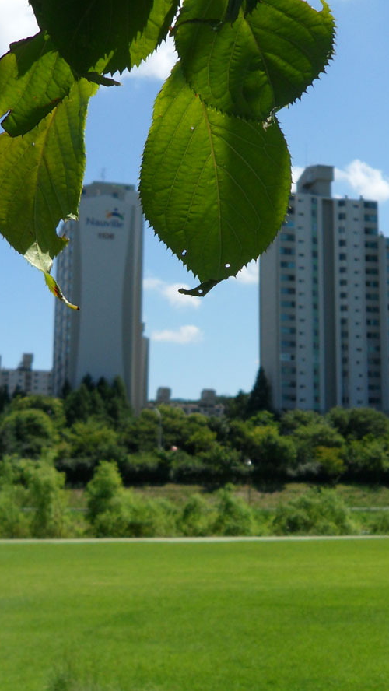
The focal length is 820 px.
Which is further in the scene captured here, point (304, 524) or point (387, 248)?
point (387, 248)

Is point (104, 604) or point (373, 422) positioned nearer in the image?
point (104, 604)

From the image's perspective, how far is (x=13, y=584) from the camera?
11.4 m

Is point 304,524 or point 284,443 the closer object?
point 304,524

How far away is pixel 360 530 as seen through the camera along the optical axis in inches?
717

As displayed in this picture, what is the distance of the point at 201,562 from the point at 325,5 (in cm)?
1337

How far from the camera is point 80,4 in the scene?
0.28m

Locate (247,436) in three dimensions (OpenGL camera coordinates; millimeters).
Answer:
(1885, -3274, -29278)

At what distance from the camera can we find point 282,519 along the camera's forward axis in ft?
61.9

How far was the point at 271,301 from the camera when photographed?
37.0 meters

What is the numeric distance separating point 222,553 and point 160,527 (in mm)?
4269

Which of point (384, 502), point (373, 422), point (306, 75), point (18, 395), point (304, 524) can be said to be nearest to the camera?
point (306, 75)

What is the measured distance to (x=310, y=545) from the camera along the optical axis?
49.3 feet

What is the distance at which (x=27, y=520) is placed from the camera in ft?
58.8

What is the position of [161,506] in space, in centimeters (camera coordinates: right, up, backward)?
(-79, -387, -1965)

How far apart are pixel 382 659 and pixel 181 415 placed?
29.6 meters

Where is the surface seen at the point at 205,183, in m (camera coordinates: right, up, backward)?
(0.00, 0.07, -0.35)

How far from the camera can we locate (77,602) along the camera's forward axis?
10.1 m

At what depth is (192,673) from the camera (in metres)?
7.08

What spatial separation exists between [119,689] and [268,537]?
1173 centimetres

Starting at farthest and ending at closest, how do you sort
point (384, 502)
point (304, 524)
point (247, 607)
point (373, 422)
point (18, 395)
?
point (18, 395) > point (373, 422) > point (384, 502) > point (304, 524) > point (247, 607)

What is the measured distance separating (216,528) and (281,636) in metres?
10.5

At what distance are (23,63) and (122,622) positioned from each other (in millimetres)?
9361
